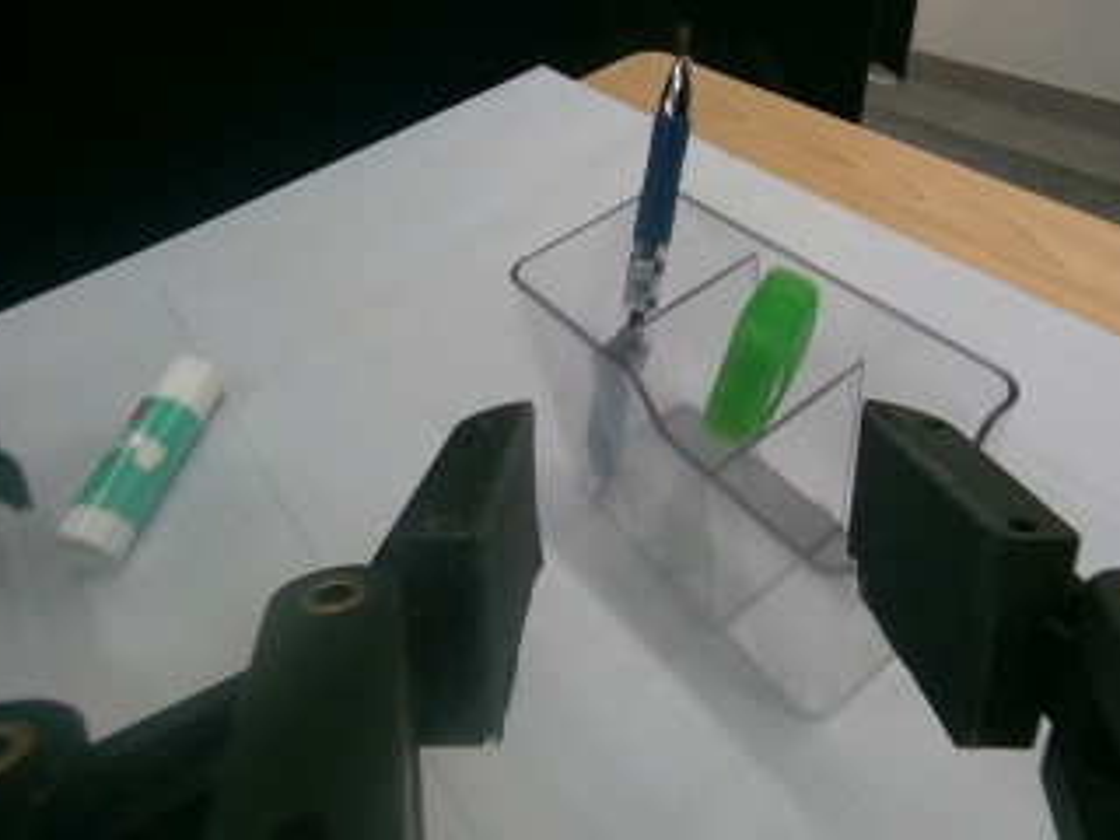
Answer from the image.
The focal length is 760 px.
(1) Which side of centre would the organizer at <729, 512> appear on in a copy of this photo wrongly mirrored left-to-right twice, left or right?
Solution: right
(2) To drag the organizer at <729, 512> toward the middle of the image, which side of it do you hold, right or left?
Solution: left
